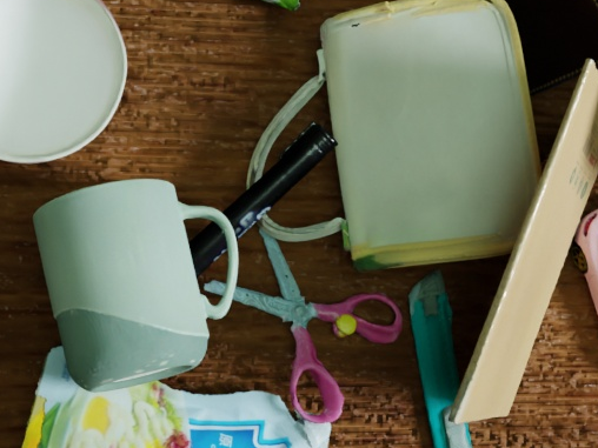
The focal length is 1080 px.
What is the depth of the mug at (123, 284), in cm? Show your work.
Opposite edges: (137, 178), (135, 384)
Real size parallel to the image plane ≈ 11.9 cm
Size in the image = √((137 - 135)² + (384 - 178)²) = 206 px
Distance from the camera = focal length · real size / size in the image = 1080 · 11.9 / 206 = 62.4 cm
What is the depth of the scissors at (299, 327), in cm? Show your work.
Opposite edges: (262, 240), (401, 313)
Real size parallel to the image plane ≈ 9.8 cm
Size in the image = √((401 - 262)² + (313 - 240)²) = 157 px
Distance from the camera = focal length · real size / size in the image = 1080 · 9.8 / 157 = 67.4 cm
